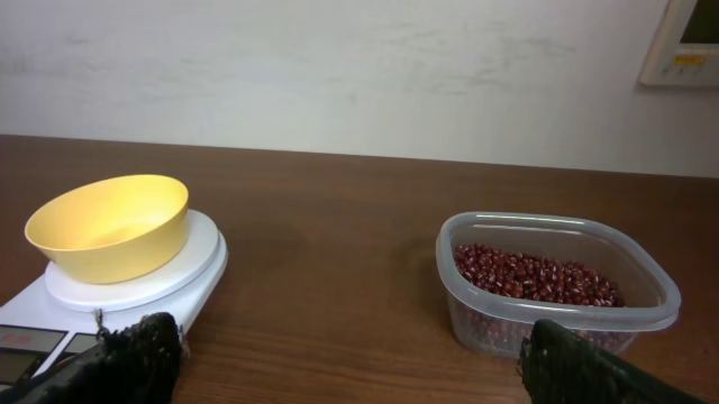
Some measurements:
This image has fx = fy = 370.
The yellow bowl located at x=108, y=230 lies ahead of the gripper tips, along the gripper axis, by 23 centimeters.
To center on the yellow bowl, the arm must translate left.
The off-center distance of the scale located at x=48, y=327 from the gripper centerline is 24 centimeters left.
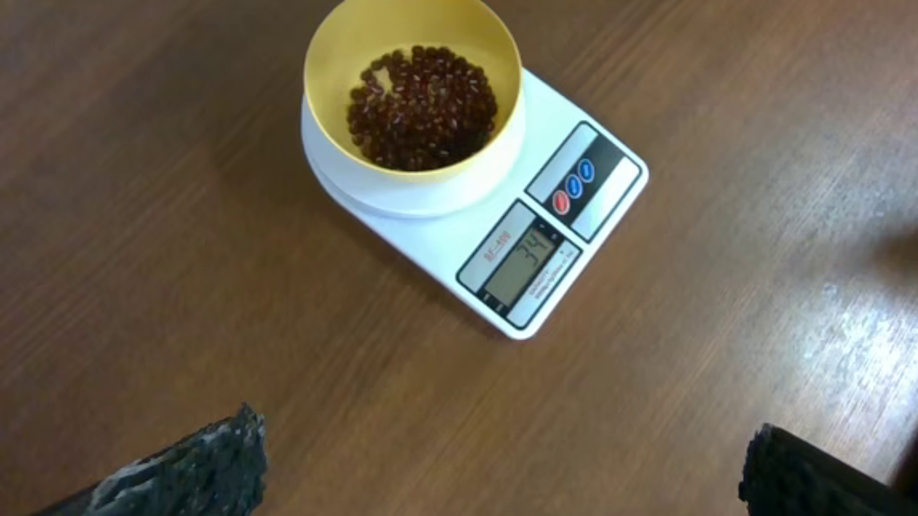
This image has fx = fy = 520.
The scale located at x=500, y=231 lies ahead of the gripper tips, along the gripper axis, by 24 centimeters.
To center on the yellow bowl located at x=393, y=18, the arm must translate left.
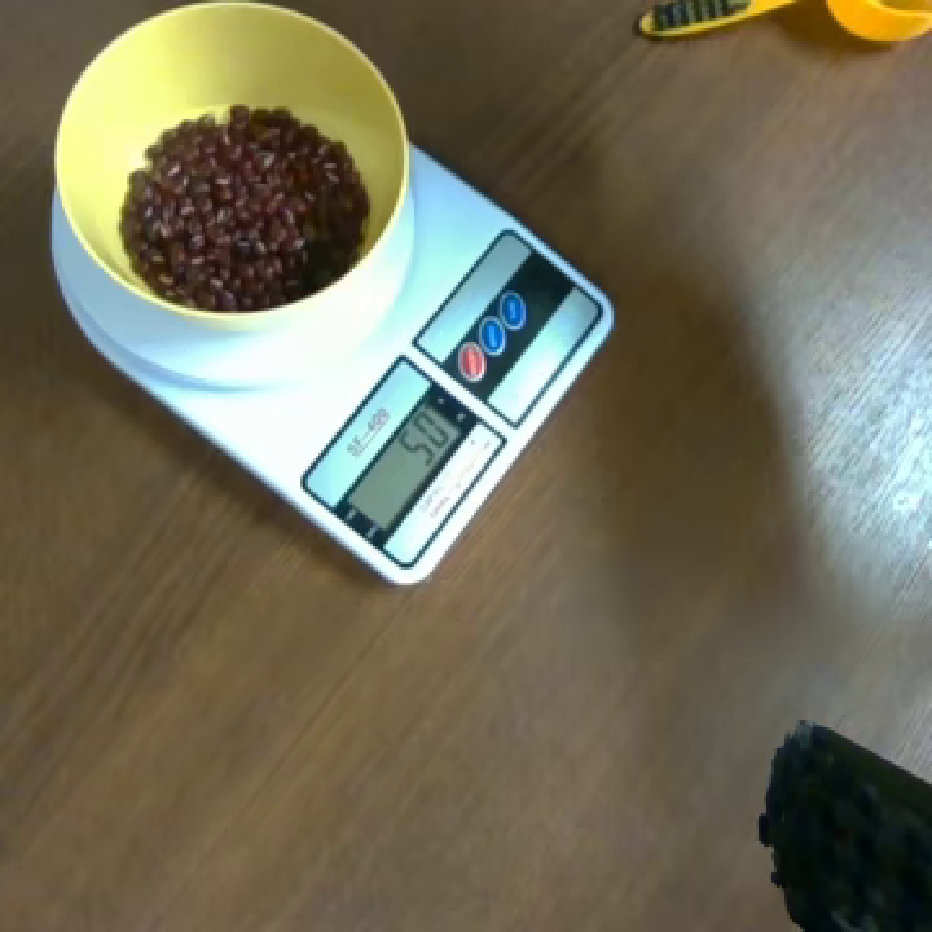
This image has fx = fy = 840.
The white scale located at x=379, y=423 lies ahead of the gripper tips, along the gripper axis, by 24 centimeters.
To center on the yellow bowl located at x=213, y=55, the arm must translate left.
